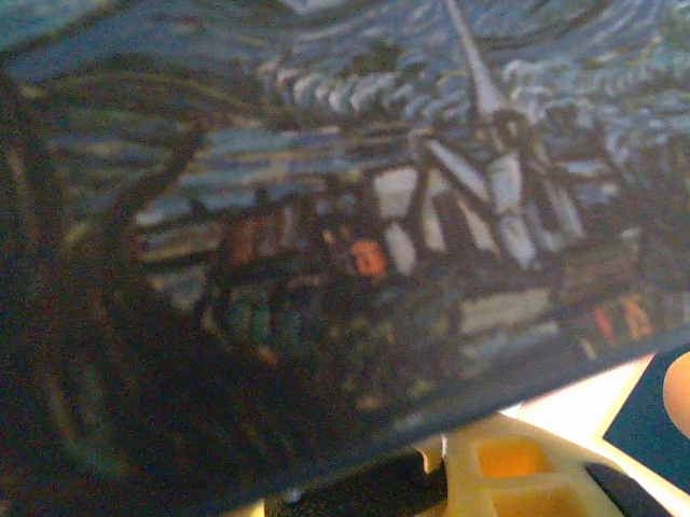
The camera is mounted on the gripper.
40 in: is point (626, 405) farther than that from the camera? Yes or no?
no
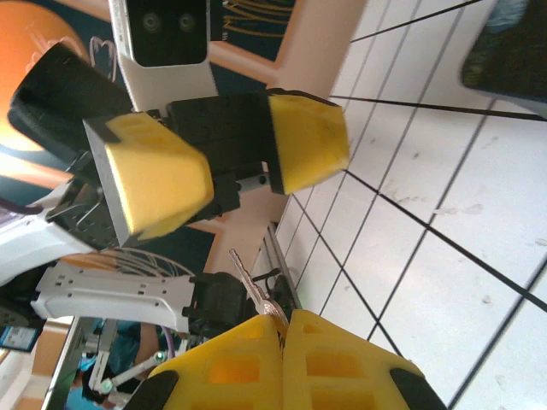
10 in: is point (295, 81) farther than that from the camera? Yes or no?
yes
